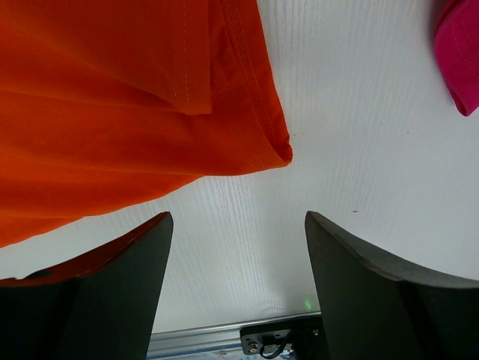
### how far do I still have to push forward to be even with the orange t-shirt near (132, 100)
about 5.4 cm

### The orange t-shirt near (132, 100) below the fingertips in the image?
no

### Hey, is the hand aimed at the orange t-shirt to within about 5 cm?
no

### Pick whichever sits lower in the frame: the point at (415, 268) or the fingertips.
the point at (415, 268)

